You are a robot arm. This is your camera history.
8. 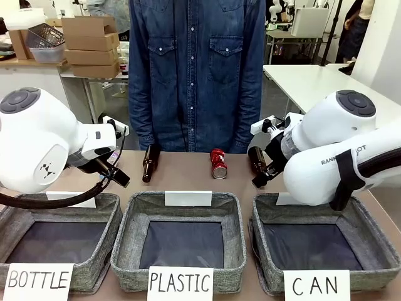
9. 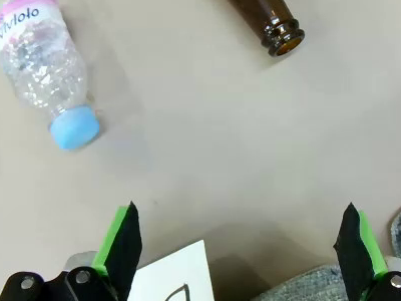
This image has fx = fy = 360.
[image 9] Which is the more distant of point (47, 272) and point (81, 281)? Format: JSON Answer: {"value": "point (47, 272)"}
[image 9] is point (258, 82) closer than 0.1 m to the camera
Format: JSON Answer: {"value": false}
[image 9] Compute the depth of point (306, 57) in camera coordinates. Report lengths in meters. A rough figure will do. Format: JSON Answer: {"value_m": 0.26}
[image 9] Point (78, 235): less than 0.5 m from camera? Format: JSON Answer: {"value": true}
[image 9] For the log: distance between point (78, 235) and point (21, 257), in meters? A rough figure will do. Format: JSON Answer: {"value_m": 0.05}
